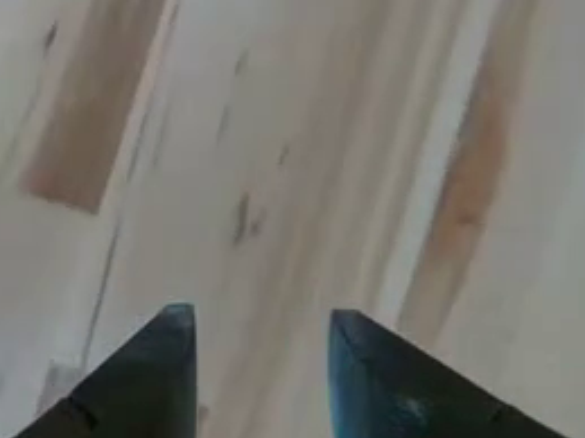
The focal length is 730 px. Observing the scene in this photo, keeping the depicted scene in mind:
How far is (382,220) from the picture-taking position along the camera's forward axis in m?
0.202

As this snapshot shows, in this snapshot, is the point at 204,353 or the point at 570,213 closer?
the point at 204,353

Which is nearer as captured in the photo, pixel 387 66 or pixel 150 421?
pixel 150 421

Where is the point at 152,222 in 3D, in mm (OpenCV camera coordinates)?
(-36, 1, 185)

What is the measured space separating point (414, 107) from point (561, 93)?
1.70 inches

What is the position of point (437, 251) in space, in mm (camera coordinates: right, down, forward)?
(39, 9, 206)

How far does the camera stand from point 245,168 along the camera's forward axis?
0.191m

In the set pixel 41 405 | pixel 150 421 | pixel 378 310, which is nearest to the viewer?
pixel 150 421

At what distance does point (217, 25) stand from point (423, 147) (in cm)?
6.4

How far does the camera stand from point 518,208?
0.212 meters

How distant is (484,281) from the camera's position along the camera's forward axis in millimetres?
210

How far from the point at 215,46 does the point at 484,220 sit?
0.088m

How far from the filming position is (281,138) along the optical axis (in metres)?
0.193

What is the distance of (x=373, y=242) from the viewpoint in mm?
201

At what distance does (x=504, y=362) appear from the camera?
0.696 ft

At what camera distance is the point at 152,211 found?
7.30 inches

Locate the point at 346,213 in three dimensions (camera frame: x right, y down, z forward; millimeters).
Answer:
(14, -1, 199)

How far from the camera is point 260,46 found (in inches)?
7.51

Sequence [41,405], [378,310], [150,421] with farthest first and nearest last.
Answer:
[378,310] > [41,405] > [150,421]

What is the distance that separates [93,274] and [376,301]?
76 millimetres

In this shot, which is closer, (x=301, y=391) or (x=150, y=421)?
(x=150, y=421)

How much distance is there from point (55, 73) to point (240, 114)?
4.8 cm

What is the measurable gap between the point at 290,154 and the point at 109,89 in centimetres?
5.0
